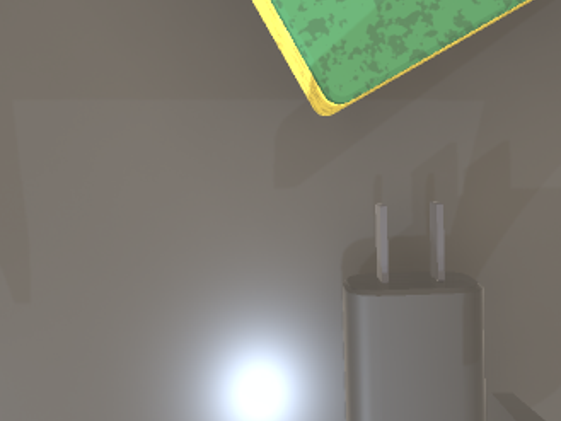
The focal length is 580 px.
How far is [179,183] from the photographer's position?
0.142 m

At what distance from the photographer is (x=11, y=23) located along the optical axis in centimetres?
13.8

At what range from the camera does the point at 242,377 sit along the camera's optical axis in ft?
0.480

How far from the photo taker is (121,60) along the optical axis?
139mm

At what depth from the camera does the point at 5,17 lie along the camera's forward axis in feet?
0.452

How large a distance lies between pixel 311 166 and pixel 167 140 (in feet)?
0.117

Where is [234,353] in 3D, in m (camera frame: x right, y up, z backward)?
(-0.011, -0.035, -0.146)

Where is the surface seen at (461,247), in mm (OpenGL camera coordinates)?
(45, -9, -143)

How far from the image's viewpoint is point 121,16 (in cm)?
13.8

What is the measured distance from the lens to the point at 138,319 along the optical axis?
145mm

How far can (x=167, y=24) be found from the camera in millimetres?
138
